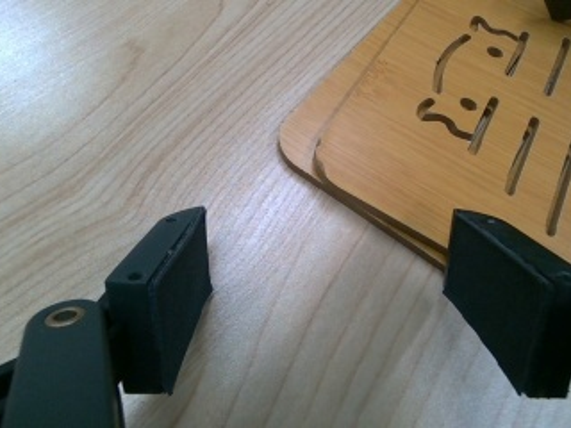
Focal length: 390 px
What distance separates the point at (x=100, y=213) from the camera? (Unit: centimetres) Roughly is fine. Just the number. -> 11
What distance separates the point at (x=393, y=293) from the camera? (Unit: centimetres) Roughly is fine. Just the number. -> 11
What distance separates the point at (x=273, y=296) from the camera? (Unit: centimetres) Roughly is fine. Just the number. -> 11
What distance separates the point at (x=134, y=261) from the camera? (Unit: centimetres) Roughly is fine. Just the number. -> 7
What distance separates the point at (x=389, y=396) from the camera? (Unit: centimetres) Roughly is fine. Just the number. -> 10
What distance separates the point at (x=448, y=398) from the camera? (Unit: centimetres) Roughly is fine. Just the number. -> 10
